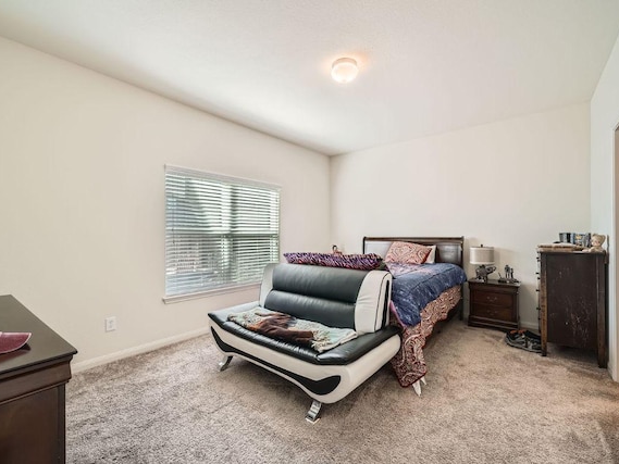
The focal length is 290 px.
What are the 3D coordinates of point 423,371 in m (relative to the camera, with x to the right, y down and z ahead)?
(0.85, 1.04, 2.19)

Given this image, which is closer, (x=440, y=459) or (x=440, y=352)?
(x=440, y=459)

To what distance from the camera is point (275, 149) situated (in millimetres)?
4361

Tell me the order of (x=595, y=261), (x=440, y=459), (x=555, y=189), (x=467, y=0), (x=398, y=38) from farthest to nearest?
1. (x=555, y=189)
2. (x=595, y=261)
3. (x=398, y=38)
4. (x=467, y=0)
5. (x=440, y=459)

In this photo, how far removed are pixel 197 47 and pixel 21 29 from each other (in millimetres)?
1215

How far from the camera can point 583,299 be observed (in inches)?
104

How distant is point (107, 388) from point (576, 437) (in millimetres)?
3084

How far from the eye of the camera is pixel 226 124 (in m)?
3.68

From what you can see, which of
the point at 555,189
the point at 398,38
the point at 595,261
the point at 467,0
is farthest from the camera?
the point at 555,189

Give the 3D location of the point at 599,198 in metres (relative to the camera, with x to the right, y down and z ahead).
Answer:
(2.79, -0.32, 2.86)

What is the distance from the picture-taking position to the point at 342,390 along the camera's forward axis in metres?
1.71

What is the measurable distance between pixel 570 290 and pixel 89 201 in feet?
14.3

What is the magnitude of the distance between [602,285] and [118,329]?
4328 millimetres

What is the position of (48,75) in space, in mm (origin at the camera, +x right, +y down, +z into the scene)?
(-2121, -1271, 2314)

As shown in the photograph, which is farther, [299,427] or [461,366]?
[461,366]

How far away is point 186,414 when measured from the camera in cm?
188

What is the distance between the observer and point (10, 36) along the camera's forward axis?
211 cm

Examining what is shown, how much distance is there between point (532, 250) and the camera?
12.0 ft

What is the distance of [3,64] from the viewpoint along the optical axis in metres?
2.12

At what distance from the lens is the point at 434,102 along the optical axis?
327 centimetres

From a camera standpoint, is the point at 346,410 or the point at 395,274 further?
the point at 395,274

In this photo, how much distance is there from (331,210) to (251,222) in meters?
1.95

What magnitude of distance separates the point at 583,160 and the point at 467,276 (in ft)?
6.04
